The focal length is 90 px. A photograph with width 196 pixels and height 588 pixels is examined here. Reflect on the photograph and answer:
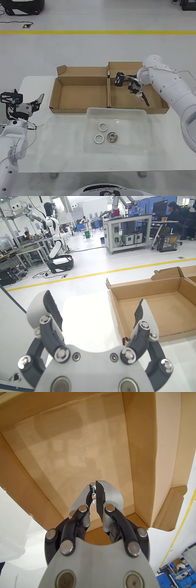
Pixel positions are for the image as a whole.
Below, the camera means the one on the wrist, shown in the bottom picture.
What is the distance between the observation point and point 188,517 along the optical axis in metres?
2.026

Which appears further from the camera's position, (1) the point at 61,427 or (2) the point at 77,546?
(1) the point at 61,427

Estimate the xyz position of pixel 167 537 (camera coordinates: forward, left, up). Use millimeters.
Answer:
(2407, -1958, -1355)

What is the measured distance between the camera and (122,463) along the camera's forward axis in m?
0.196

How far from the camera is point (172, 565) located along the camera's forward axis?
15.140ft

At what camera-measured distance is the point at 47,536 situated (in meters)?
0.071

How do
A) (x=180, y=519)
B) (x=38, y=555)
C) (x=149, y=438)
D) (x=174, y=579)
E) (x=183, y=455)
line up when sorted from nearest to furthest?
(x=149, y=438)
(x=183, y=455)
(x=38, y=555)
(x=180, y=519)
(x=174, y=579)

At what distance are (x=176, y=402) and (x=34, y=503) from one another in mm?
329

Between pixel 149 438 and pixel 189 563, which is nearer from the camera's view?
pixel 149 438

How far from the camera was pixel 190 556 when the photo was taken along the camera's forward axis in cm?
373.3

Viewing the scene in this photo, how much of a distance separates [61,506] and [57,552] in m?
0.172

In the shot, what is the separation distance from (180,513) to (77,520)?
257.5cm

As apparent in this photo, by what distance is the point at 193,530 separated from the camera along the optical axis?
266.8 cm

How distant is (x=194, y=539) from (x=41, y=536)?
5593 mm

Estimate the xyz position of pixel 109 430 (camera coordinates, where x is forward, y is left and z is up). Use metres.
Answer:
(0.157, -0.020, 0.107)

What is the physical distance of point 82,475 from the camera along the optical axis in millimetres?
190

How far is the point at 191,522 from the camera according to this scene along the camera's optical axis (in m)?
2.275
